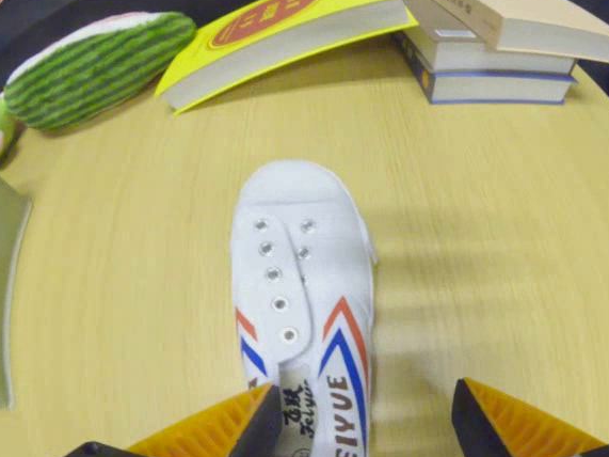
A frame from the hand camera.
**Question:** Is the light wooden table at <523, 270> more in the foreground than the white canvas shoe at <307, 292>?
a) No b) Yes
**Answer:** a

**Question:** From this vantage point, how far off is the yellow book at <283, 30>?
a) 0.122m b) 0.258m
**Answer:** b

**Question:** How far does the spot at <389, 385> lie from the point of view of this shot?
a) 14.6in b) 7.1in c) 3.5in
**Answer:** b

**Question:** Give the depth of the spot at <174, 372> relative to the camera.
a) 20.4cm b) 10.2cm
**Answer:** a

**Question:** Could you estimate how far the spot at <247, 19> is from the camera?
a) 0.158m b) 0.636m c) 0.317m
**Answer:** c

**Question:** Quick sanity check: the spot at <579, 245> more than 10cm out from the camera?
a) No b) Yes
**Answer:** b

